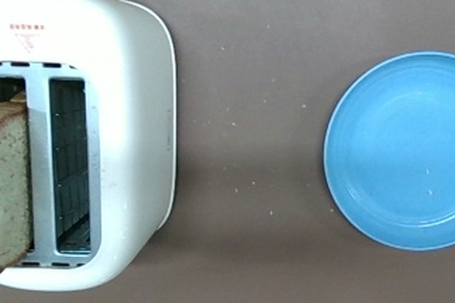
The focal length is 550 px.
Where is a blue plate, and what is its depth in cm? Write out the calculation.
Pixel: (426, 151)
Edge pixels: (424, 52), (424, 250)
Size in pixels = 250 - 52 = 198 px
Actual size ≈ 19.9 cm
Depth = focal length · actual size / size in pixels = 550 · 19.9 / 198 = 55.3 cm
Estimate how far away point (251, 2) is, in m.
0.530
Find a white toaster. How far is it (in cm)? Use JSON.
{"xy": [119, 137], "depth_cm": 39.0}
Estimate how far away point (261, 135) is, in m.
0.554
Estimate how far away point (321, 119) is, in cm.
55.2
